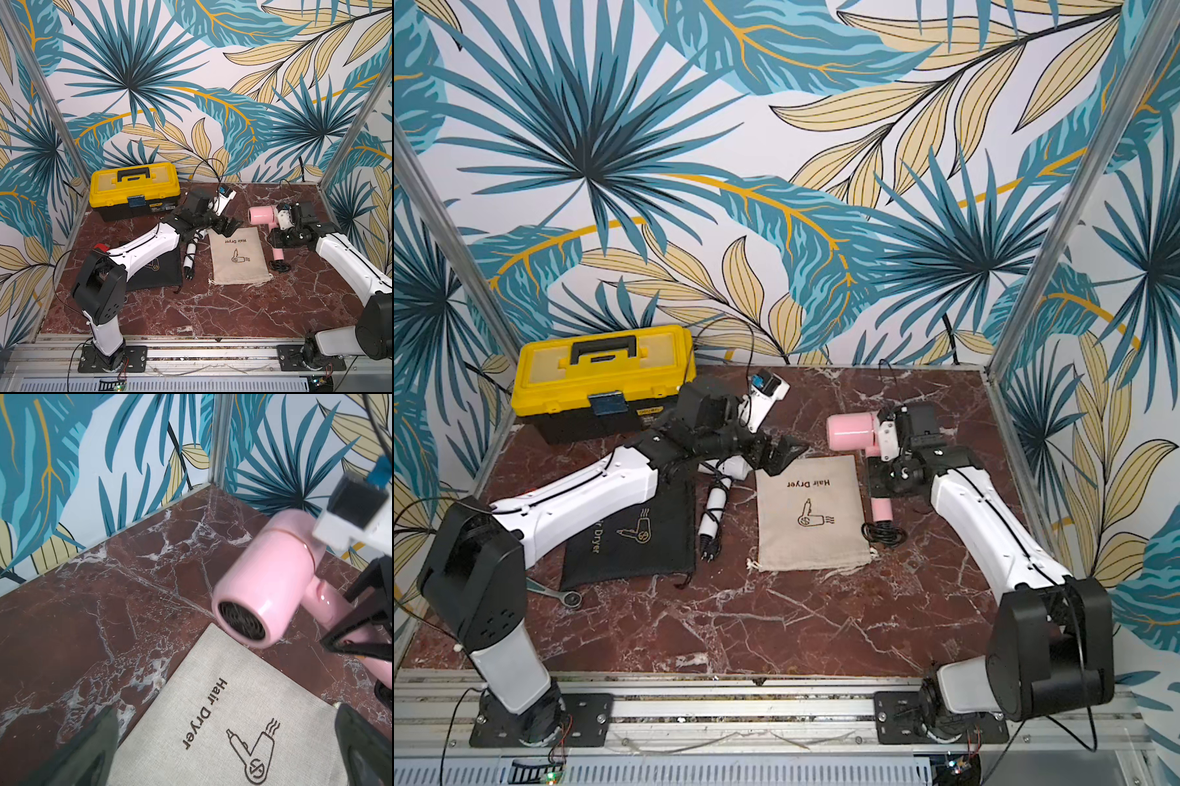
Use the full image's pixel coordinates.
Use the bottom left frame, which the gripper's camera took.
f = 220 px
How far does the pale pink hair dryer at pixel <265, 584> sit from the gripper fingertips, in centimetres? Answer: 9.8
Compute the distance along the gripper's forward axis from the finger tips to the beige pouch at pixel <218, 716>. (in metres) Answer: 0.127
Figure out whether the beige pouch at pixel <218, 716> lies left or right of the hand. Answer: left
